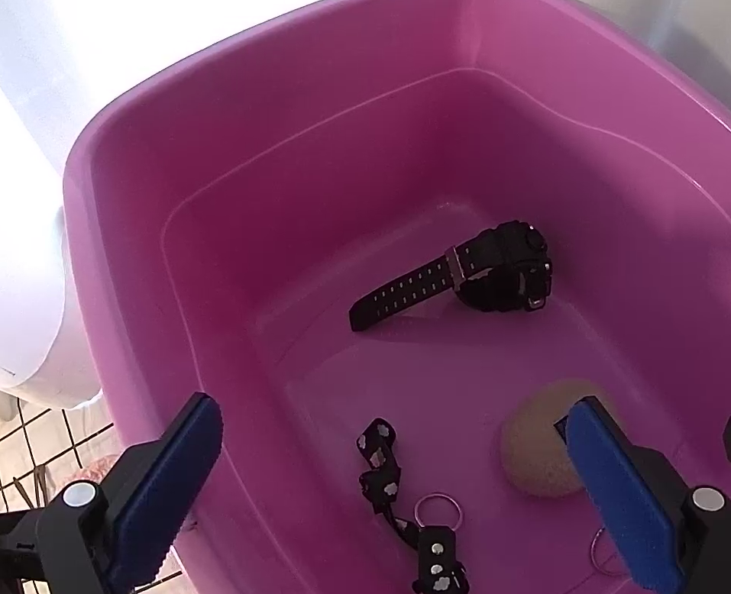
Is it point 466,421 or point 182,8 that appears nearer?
point 182,8

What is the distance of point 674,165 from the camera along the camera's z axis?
18.1 centimetres

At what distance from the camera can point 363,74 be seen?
8.90 inches

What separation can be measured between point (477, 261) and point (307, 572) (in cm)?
19.1

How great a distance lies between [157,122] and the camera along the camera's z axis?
18.1cm

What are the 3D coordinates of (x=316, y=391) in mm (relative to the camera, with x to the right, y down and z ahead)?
(-31, 60, 294)

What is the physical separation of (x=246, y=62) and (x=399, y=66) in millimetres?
88

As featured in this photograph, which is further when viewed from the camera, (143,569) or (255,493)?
(255,493)

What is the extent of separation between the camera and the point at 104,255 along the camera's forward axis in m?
0.134

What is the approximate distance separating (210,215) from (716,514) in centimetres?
24.3

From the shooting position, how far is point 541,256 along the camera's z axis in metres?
0.261

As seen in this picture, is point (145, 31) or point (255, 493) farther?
point (145, 31)

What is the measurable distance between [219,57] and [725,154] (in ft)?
0.747

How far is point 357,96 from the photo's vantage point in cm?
23.6

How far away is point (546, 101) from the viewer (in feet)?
0.756

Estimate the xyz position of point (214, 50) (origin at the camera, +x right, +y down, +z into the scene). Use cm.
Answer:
(-6.8, -10.7, 17.8)

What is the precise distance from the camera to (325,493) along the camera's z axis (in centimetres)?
24.7

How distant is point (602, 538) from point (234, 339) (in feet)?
0.839

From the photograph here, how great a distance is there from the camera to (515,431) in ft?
0.789

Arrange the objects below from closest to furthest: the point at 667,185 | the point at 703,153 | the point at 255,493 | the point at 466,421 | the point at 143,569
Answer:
the point at 143,569 < the point at 255,493 < the point at 703,153 < the point at 667,185 < the point at 466,421

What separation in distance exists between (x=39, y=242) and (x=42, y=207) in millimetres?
33

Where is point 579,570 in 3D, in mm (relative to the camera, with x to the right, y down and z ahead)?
(127, 170, 229)

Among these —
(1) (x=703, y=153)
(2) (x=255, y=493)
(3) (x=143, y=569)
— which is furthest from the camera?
(1) (x=703, y=153)
